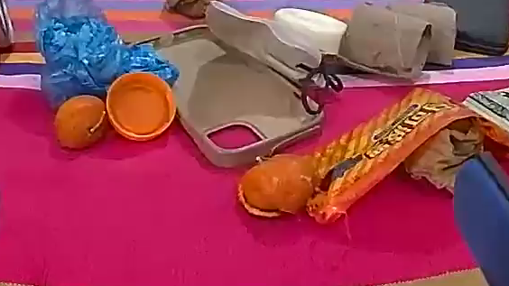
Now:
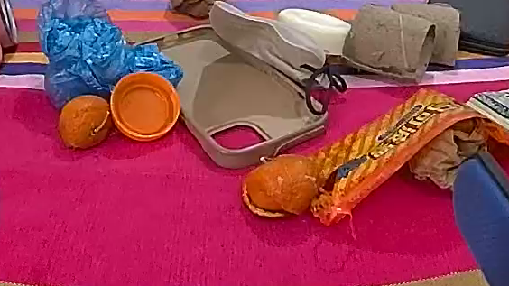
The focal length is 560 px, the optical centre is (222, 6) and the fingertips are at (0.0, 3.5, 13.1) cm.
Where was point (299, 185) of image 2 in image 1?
[295, 185]
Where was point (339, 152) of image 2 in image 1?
[335, 151]
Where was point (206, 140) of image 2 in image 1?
[202, 139]
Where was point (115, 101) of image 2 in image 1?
[111, 101]
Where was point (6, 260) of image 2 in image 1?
[4, 260]
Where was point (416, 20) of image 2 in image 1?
[412, 19]
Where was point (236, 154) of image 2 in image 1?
[232, 154]
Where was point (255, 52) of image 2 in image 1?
[251, 52]
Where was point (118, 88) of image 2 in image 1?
[114, 88]
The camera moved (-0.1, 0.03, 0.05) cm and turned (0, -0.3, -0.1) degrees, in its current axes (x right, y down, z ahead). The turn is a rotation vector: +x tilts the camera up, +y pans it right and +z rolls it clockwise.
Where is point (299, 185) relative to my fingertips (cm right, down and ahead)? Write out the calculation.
Same point in image 1: (295, 185)
Lens distortion: small
Without the rotation = (295, 185) rotated by (0, 0.3, 0.1) degrees = (298, 185)
Shift in x = 298 - 299 = -1 px, too small to triangulate
Estimated depth: about 24.4 cm
Right of the camera: about 3.5 cm
Down from the camera: about 8.2 cm
From the fingertips = (right, down, depth) - fingertips = (3.5, 8.2, 24.4) - (0.0, 3.5, 13.1) = (3.5, 4.7, 11.3) cm
Between the fingers? no
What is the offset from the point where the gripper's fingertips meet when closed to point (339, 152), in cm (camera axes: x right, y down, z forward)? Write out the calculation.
Same point in image 1: (335, 151)
Lens distortion: small
Without the rotation = (335, 151) rotated by (0, 0.3, 0.1) degrees = (338, 151)
Shift in x = 338 - 339 = -1 px, too small to triangulate
Estimated depth: about 28.4 cm
Right of the camera: about 6.2 cm
Down from the camera: about 7.7 cm
From the fingertips = (right, down, depth) - fingertips = (6.2, 7.7, 28.4) - (0.0, 3.5, 13.1) = (6.2, 4.2, 15.3) cm
Between the fingers? no
